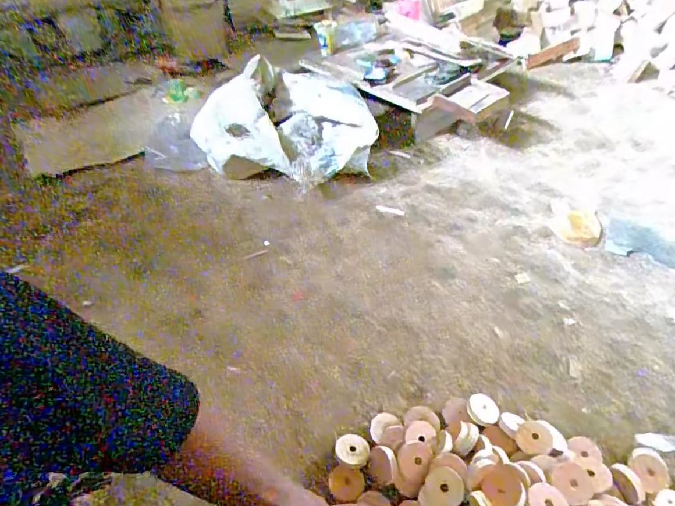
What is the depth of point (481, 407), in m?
0.70
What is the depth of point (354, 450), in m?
0.66
